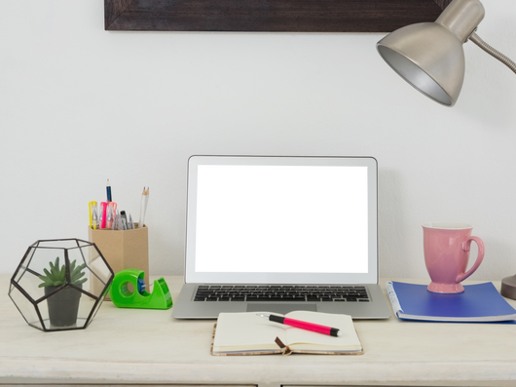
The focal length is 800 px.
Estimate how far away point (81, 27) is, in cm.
149.3
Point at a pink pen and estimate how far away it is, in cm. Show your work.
Pixel: (302, 325)
Endpoints: (257, 314), (341, 333)
Span in pixels = sqrt((341 - 257)^2 + (333 - 314)^2) = 86 px
Actual span ≈ 12.3 cm
Depth = focal length * actual span / span in pixels = 800 * 12.3 / 86 = 114.4 cm
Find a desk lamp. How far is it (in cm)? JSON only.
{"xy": [444, 85], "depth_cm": 125.4}
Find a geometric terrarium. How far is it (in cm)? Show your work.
Pixel: (60, 284)
Endpoints: (18, 308), (104, 259)
Span in pixels = sqrt((104 - 18)^2 + (308 - 259)^2) = 99 px
Actual span ≈ 14.7 cm
Depth = focal length * actual span / span in pixels = 800 * 14.7 / 99 = 118.8 cm
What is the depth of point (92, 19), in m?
1.49
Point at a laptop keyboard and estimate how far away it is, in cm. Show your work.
Pixel: (280, 292)
Endpoints: (195, 294), (366, 294)
Span in pixels = 366 - 195 = 171 px
Actual span ≈ 28.3 cm
Depth = focal length * actual span / span in pixels = 800 * 28.3 / 171 = 132.4 cm
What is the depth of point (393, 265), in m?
1.54
